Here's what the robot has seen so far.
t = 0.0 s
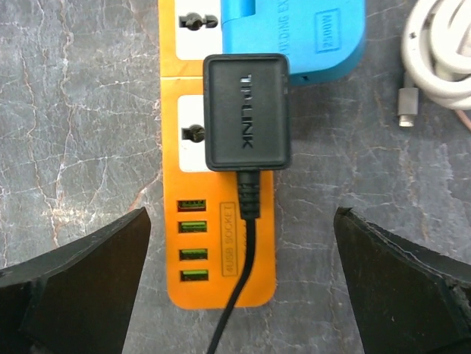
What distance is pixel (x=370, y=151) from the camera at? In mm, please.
176
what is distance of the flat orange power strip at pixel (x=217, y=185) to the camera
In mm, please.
144
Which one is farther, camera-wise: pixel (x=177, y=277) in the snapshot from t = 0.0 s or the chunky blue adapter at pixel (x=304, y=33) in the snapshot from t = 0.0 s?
pixel (x=177, y=277) in the snapshot from t = 0.0 s
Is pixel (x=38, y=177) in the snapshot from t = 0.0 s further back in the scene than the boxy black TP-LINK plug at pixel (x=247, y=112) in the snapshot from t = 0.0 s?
yep
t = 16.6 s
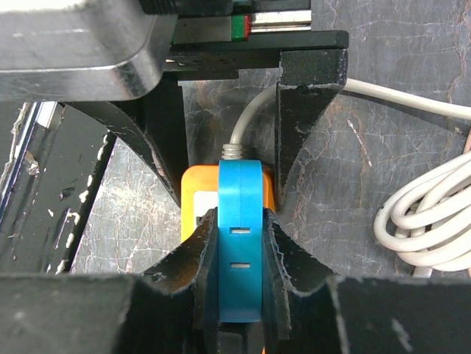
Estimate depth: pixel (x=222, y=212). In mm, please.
118
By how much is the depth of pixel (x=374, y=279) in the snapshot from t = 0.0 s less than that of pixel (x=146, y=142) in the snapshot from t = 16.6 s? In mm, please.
56
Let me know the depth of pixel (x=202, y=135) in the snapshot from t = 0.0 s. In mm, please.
145
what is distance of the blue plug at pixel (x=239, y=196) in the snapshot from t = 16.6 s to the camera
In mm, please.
118
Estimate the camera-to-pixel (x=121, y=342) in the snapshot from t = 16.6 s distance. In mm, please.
34
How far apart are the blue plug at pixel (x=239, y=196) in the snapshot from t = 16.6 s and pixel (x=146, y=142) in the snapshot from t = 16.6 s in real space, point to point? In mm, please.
66
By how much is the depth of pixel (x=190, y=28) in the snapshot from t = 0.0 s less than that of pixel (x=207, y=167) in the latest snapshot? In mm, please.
34
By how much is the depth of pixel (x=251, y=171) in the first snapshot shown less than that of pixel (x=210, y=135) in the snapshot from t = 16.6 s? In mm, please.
125
